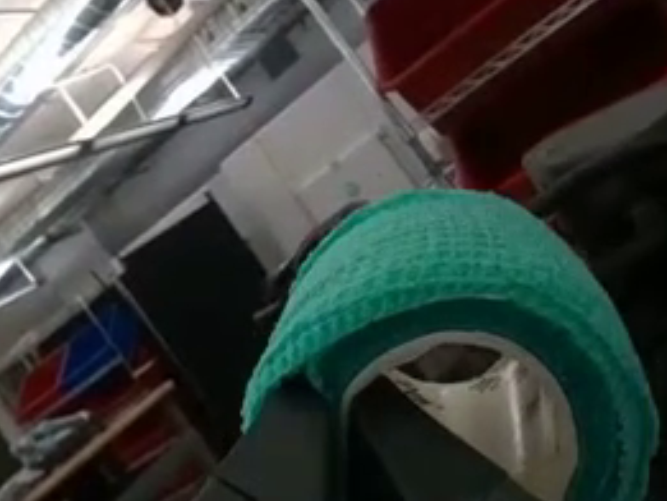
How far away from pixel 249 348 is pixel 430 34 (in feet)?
10.336

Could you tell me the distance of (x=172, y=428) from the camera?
4.310m

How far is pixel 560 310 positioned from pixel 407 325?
0.018m

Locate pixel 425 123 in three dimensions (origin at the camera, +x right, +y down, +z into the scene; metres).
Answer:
(0.208, -0.291, 1.939)

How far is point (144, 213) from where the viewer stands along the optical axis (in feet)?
18.236

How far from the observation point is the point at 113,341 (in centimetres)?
492.1

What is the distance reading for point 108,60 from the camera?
17.180ft

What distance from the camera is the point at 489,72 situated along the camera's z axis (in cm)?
184.0

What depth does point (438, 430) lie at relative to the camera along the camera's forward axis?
0.282 feet

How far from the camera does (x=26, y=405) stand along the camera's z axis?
4906mm

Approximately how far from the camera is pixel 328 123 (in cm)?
525.3

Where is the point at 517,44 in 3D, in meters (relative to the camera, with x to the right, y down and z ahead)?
(0.388, -0.438, 1.808)

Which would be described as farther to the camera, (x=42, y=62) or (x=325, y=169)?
(x=325, y=169)

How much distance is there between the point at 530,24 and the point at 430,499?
1.844 meters

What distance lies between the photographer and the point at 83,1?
4319 millimetres

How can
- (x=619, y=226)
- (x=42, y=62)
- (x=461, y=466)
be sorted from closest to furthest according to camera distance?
1. (x=461, y=466)
2. (x=619, y=226)
3. (x=42, y=62)

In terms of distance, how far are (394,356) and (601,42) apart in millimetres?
1887

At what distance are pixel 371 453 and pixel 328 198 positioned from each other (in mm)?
5166

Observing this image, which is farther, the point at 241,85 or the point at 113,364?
the point at 241,85

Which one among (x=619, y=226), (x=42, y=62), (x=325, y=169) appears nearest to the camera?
(x=619, y=226)

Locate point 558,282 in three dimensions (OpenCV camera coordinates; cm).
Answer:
(2.8, 0.4, 10.5)

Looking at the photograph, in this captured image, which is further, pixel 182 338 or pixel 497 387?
pixel 182 338

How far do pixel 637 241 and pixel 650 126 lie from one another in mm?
40
